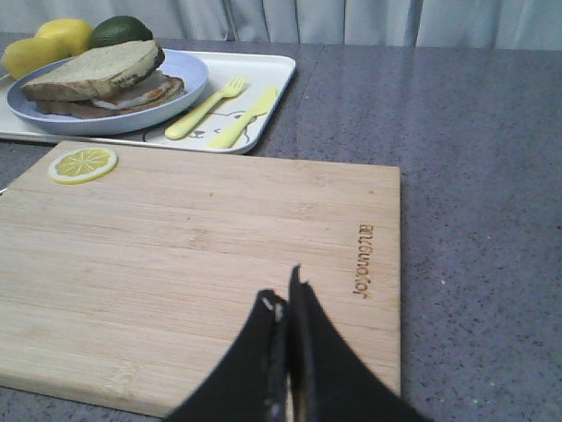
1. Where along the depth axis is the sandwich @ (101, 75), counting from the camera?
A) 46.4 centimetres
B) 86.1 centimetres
A
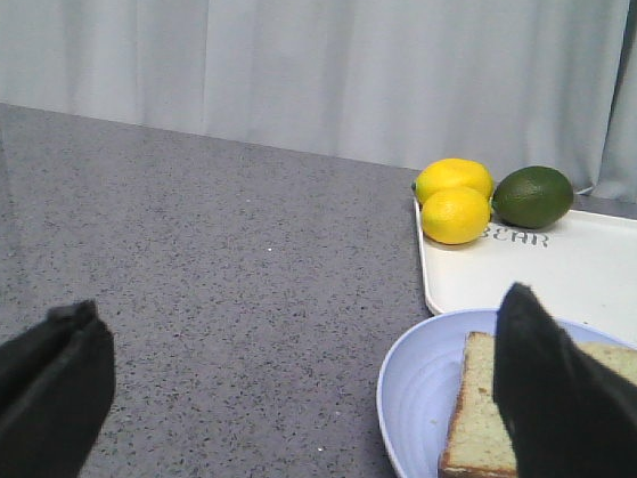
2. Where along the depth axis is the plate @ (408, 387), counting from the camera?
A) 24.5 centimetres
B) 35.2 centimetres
B
